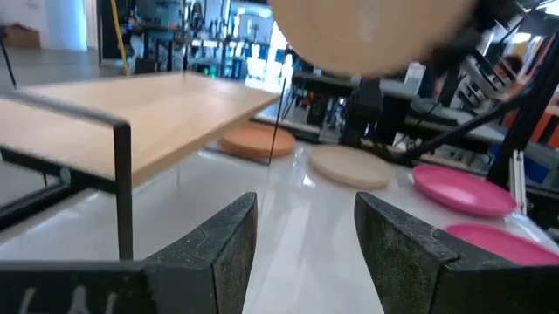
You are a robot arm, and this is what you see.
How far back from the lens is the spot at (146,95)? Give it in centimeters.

33.4 cm

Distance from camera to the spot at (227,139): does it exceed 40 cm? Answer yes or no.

yes

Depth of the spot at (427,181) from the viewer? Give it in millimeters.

612 mm

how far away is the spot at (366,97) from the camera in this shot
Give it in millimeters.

702 mm

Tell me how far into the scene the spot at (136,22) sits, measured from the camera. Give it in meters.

3.635 m

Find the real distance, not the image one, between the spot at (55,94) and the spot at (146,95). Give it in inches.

3.4 in

